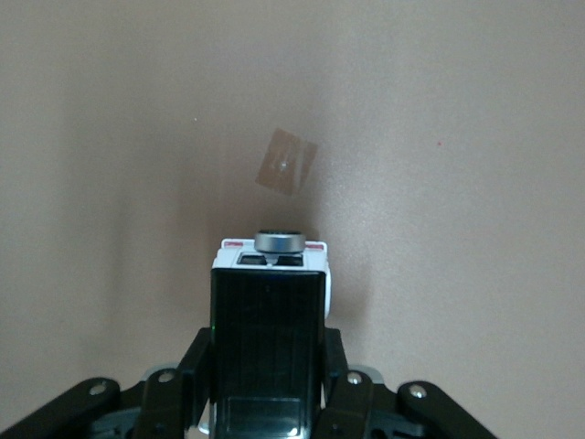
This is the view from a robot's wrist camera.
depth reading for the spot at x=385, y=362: 186mm.
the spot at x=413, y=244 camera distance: 183mm.
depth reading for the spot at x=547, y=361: 187mm.
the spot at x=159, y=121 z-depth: 177mm.
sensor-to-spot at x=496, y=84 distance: 179mm.
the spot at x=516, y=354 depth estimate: 187mm.
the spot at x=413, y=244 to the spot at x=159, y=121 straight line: 144mm.
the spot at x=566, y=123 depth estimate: 181mm.
